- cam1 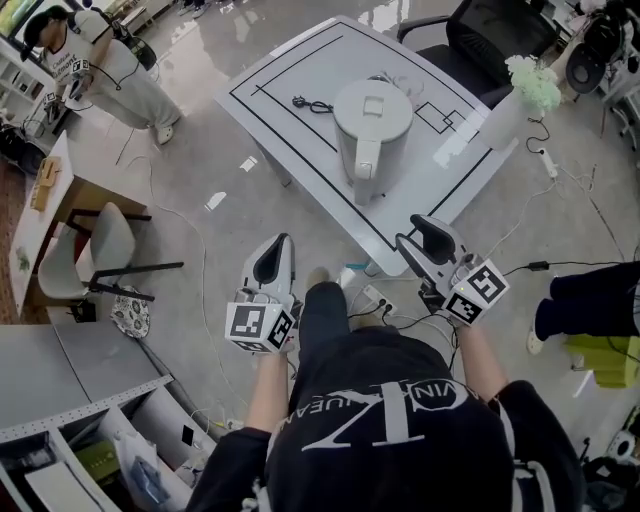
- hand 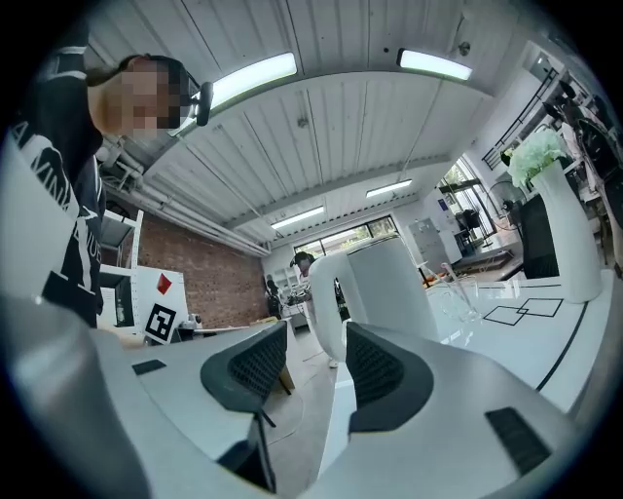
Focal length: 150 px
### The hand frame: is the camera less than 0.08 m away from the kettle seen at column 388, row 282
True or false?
False.

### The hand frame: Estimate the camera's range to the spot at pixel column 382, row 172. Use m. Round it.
2.7

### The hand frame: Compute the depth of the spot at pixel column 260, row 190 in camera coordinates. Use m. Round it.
2.5

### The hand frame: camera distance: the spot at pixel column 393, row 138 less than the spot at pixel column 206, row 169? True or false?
False.

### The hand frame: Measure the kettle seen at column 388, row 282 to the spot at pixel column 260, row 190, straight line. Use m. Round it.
2.8

